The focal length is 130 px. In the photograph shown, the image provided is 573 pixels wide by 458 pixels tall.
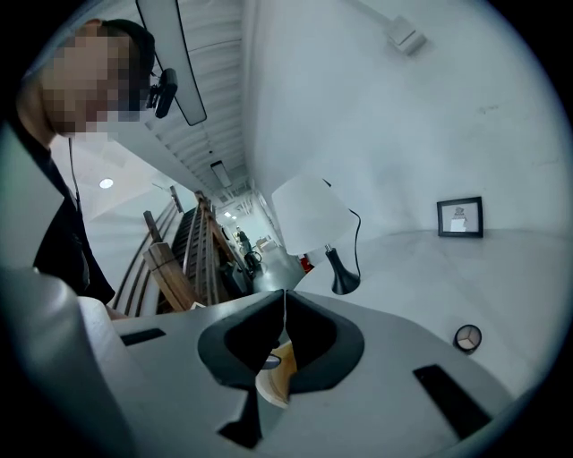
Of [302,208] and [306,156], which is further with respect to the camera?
[306,156]

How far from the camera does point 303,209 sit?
0.307m

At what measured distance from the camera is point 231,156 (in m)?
2.478

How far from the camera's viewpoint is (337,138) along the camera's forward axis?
0.565 meters

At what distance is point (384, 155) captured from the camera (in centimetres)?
41.3

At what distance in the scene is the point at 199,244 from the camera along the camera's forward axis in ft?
5.215

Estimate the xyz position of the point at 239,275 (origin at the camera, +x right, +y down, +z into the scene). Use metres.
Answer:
(-0.865, 0.948, 2.333)

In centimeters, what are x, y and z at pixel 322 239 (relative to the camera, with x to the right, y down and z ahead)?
(8.0, 3.2, 28.8)

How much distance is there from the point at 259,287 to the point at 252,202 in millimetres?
2530

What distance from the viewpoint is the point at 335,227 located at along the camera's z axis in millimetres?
291

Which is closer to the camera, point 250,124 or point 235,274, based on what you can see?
point 250,124

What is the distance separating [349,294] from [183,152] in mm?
2548

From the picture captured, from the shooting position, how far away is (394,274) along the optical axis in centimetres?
31.9

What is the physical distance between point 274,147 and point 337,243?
43.25 inches

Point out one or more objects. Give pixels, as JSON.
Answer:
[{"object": "compact", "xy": [466, 337]}]

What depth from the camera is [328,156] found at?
694mm

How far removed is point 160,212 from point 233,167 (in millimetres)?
2419

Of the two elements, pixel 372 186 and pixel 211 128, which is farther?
pixel 211 128
